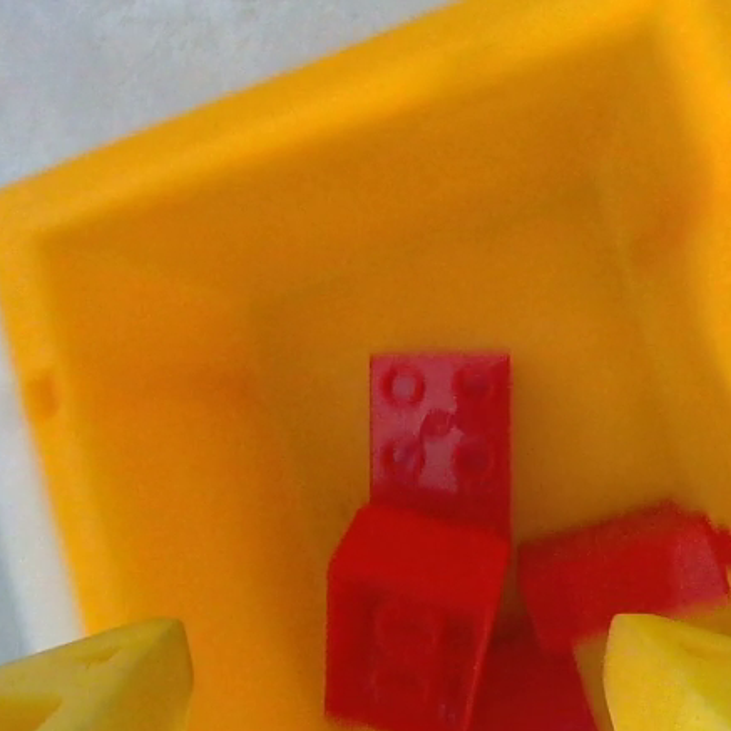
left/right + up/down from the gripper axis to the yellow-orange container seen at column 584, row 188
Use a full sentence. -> The gripper should go 4.5 centimetres to the right and 5.0 centimetres up.
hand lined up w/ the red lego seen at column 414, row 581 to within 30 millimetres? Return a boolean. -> True
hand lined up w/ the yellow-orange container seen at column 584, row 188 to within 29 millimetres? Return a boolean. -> False
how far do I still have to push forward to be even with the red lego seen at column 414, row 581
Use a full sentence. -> The forward distance from the fingertips along the approach axis to the red lego seen at column 414, row 581 is 3.0 centimetres.
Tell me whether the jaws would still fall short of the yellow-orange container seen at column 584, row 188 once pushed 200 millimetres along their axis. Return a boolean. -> False
